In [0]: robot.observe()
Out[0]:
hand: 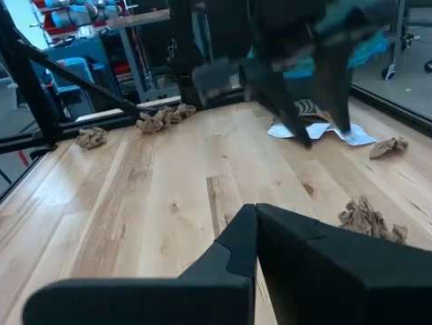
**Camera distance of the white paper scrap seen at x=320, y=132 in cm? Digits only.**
50.7

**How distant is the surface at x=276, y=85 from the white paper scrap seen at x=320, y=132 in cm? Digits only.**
29.1

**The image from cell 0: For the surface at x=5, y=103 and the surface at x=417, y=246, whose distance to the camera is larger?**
surface at x=5, y=103

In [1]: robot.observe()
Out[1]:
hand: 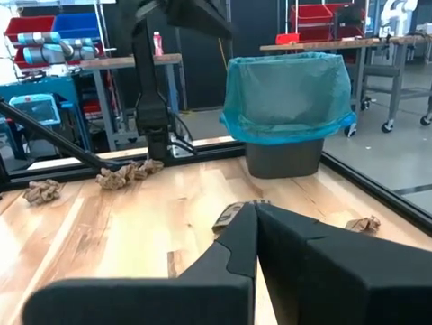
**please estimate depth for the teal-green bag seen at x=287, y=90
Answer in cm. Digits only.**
52.2

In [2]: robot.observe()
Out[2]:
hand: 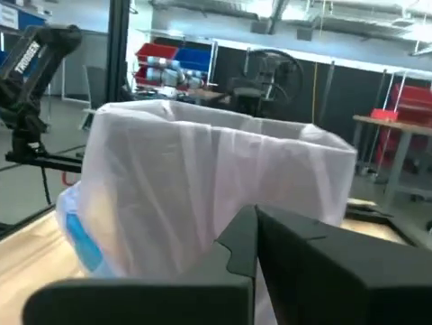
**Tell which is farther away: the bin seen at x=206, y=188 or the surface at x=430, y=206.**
surface at x=430, y=206

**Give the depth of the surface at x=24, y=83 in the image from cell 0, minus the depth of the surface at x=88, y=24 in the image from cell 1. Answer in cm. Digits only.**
-219.5

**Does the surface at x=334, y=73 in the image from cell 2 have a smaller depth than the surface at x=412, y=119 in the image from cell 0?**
no

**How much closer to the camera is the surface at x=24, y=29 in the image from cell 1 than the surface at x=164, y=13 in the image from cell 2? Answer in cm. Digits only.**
218.3

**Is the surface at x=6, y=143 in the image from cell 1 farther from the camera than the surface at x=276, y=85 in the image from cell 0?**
yes

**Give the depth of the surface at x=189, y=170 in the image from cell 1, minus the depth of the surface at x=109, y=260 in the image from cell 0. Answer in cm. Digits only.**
33.9

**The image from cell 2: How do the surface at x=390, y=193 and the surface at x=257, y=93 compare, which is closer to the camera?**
surface at x=257, y=93

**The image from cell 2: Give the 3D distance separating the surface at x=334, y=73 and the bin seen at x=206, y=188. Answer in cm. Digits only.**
475.5

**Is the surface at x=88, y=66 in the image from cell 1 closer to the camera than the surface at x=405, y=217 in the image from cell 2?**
yes

